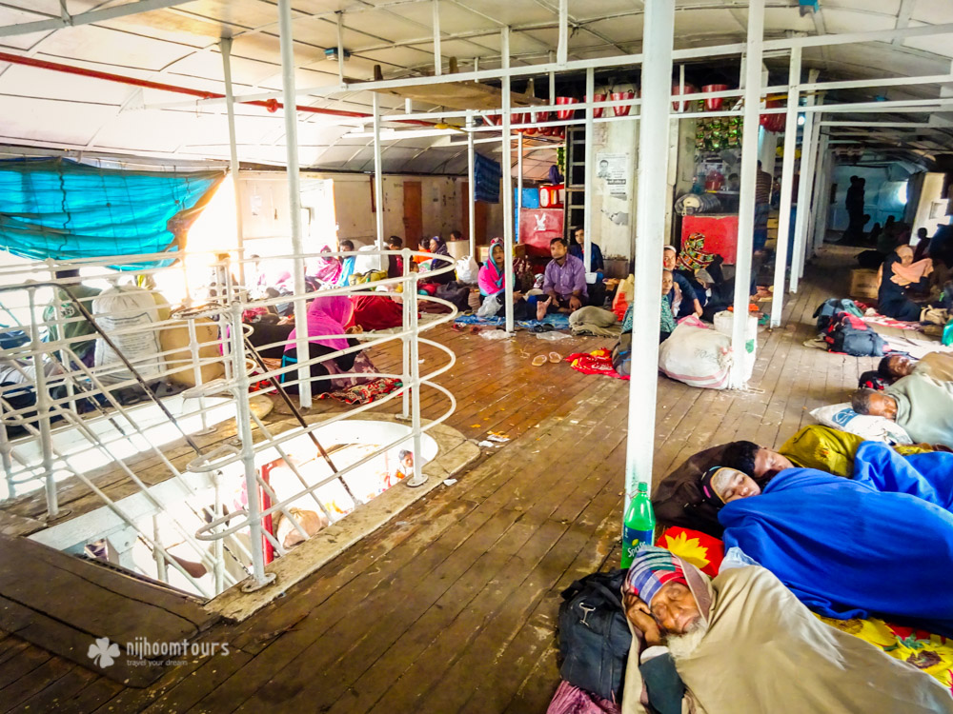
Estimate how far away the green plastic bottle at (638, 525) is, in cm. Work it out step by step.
Edges: (638, 484), (632, 559)
Actual span ~ 33.6 cm
Span in pixels = sqrt((638 - 632)**2 + (559 - 484)**2) = 75 px
Focal length ~ 640 px
Distance = focal length * actual span / span in pixels = 640 * 33.6 / 75 = 286.7 cm
